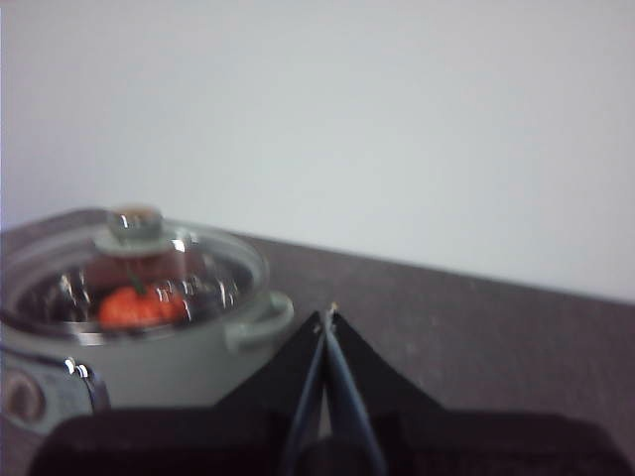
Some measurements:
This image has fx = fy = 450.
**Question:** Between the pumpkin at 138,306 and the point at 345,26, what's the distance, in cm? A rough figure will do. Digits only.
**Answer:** 55

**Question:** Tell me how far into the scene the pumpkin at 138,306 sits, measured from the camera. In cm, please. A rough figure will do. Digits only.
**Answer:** 43

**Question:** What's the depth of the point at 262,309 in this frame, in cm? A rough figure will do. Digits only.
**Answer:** 41

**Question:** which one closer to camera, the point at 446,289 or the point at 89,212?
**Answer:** point at 446,289

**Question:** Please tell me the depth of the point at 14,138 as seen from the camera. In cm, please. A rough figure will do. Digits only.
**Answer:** 106

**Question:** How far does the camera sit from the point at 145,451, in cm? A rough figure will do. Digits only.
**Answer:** 5

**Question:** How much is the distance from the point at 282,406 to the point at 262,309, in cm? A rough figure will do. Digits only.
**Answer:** 34

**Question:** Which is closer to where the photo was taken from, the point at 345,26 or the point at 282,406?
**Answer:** point at 282,406

